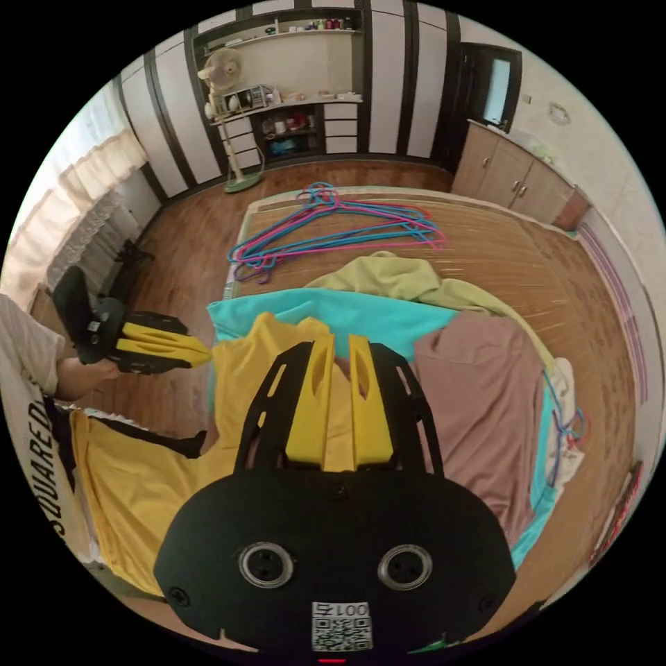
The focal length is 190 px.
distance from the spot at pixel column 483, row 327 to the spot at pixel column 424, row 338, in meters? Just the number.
0.12
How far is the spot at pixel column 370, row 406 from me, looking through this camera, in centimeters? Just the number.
7
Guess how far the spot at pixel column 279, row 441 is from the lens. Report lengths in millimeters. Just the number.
61
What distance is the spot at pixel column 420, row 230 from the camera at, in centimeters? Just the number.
38
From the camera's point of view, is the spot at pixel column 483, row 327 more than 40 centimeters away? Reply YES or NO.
NO.
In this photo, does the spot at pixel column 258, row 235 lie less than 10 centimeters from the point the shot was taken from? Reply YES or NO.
NO.
